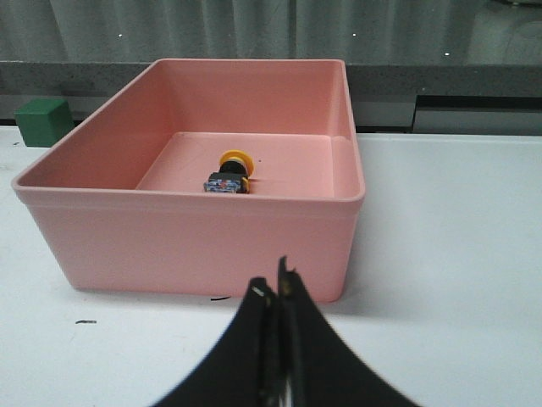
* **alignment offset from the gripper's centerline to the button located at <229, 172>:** Left by 4.6 cm, down by 6.1 cm.
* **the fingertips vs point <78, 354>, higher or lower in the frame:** Higher.
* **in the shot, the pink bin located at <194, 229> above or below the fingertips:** Above.
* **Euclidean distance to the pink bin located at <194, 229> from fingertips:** 17.4 cm.
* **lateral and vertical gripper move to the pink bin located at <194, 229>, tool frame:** Left by 5.4 cm, down by 5.1 cm.
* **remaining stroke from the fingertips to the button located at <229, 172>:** 31.6 cm.
